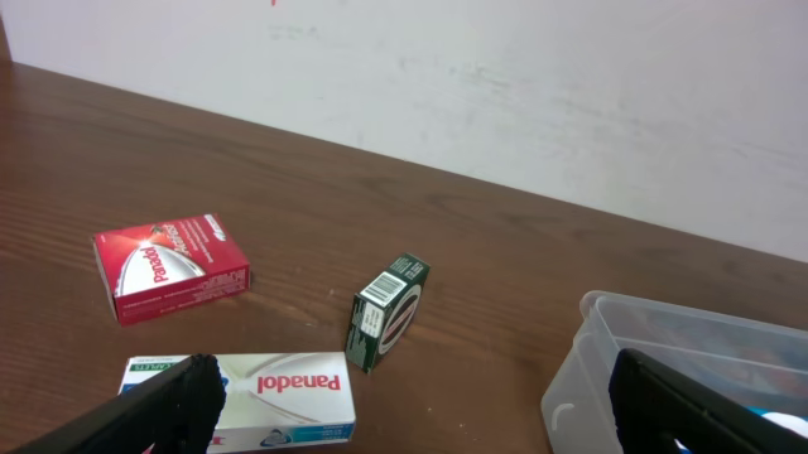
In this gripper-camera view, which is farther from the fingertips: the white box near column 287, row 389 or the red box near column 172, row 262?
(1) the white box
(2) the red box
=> (2) the red box
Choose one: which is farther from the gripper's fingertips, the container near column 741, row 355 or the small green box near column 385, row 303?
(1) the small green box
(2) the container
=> (2) the container
